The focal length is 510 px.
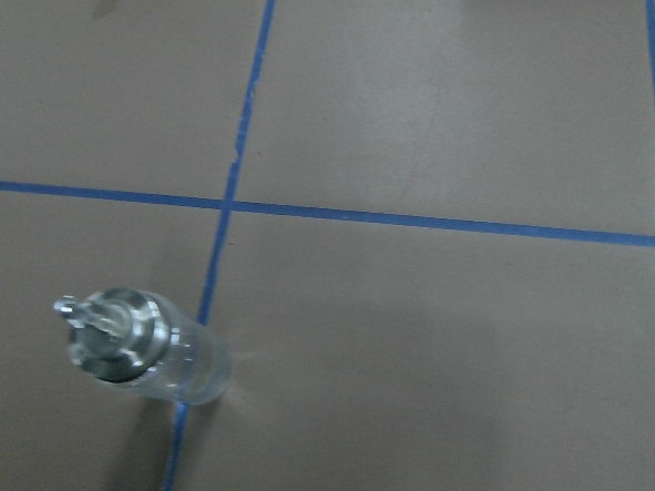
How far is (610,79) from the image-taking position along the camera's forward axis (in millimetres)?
511

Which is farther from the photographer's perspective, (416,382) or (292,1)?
(292,1)

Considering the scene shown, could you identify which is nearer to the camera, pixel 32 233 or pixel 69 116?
pixel 32 233

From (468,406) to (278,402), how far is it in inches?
6.14

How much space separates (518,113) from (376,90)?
14.1 centimetres

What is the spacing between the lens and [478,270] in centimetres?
45.6

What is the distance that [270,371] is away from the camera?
1.434 ft

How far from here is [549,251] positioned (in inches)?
18.05

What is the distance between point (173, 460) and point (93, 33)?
0.454 metres

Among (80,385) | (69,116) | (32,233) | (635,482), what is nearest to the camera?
(635,482)

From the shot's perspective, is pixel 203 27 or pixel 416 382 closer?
pixel 416 382

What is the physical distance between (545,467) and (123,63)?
556 mm

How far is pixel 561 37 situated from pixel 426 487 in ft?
1.490

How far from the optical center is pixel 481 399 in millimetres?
422

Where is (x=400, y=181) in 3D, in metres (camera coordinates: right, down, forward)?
(0.069, -0.061, 0.487)

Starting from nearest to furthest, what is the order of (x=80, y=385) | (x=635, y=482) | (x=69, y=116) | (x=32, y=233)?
(x=635, y=482)
(x=80, y=385)
(x=32, y=233)
(x=69, y=116)

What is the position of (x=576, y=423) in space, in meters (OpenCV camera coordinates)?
(0.199, 0.143, 0.413)

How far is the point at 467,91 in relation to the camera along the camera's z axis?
0.514 metres

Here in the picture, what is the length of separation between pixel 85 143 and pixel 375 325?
0.343m

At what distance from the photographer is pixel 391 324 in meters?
0.445

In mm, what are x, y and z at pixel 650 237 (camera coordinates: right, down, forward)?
(286, -7, 458)

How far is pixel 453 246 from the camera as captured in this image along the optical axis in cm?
46.4

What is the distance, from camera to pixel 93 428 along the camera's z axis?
428 mm
